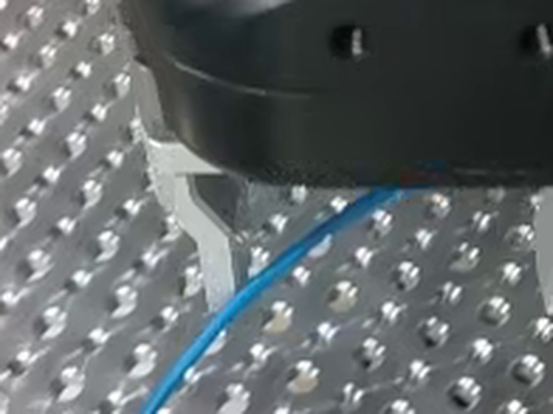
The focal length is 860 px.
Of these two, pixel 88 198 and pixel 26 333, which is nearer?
pixel 26 333

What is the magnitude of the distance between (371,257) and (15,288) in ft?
0.340

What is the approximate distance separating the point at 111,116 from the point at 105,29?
0.040 meters

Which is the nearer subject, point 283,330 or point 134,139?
point 283,330

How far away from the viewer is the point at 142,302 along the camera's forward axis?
0.248 meters

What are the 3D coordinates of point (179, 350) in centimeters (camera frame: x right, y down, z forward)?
(-2.7, 4.0, 23.9)

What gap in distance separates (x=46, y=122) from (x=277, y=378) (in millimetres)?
117

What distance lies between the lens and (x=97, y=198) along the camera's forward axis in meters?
0.268

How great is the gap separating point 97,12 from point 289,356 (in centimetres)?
14.9

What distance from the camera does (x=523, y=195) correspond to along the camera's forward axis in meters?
0.268

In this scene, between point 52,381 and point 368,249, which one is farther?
point 368,249

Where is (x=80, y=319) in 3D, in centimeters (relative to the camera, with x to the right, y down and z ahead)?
(-5.5, 3.2, 24.5)

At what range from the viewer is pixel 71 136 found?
282 millimetres

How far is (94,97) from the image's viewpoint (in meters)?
0.291

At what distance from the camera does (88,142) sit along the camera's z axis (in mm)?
281

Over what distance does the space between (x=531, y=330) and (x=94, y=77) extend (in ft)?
0.542

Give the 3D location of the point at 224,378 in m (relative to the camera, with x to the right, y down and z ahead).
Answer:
(-0.014, 0.047, 0.235)

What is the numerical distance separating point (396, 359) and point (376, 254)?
0.034 metres

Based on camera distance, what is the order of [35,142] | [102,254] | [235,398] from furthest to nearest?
[35,142] → [102,254] → [235,398]

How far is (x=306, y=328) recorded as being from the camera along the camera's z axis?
0.796 ft

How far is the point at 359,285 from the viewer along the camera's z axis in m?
0.250

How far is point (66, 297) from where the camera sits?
0.818 feet

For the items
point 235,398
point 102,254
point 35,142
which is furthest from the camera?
point 35,142
